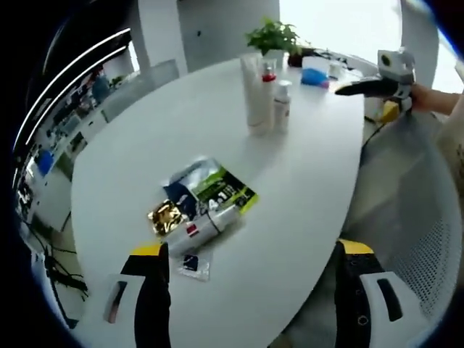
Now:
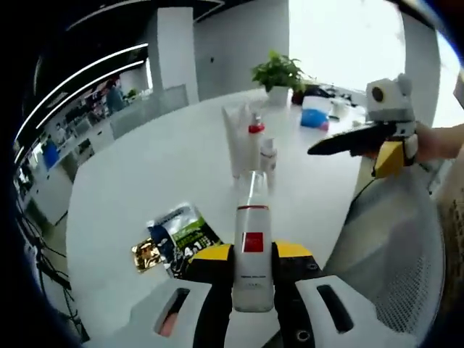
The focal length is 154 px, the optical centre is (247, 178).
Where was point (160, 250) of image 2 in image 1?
[180, 209]
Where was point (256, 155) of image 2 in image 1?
[269, 104]
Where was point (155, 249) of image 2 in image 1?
[174, 208]
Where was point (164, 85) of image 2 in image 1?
[153, 62]
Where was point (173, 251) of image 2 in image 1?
[196, 207]
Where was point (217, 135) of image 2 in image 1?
[221, 95]
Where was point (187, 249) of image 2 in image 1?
[211, 201]
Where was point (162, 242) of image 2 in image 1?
[182, 199]
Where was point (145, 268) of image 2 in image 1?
[166, 233]
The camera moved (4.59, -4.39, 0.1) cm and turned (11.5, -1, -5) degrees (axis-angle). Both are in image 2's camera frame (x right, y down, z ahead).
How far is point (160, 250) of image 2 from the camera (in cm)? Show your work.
In image 1: (180, 209)
Lens distortion: too large to triangulate
Depth by eye: about 22.9 cm
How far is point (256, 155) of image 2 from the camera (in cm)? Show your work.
In image 1: (269, 104)
Lens distortion: too large to triangulate
Depth by eye: about 33.3 cm
